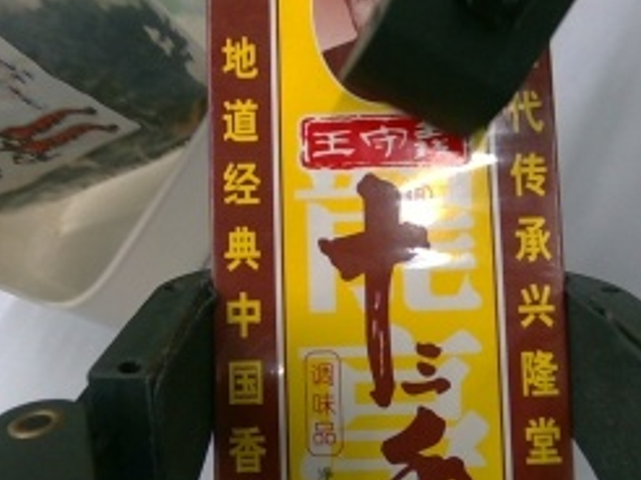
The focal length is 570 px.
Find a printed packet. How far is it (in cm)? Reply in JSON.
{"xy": [392, 429], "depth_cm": 8.4}
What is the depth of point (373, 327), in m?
0.084
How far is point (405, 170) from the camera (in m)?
0.085
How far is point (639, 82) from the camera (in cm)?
21.0
